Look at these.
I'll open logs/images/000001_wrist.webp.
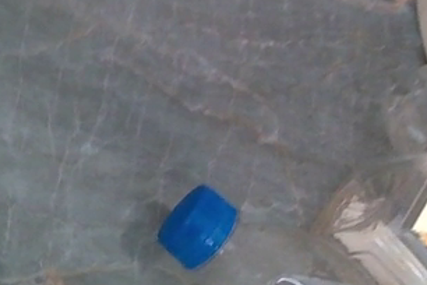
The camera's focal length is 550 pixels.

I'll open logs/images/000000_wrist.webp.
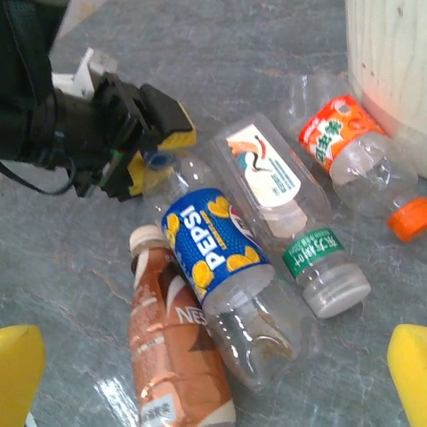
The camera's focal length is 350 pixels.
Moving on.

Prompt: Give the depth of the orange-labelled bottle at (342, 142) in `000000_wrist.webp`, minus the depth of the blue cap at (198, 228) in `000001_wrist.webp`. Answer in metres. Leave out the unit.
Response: 0.042

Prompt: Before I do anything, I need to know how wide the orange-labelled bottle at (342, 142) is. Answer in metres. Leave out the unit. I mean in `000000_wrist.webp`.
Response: 0.048

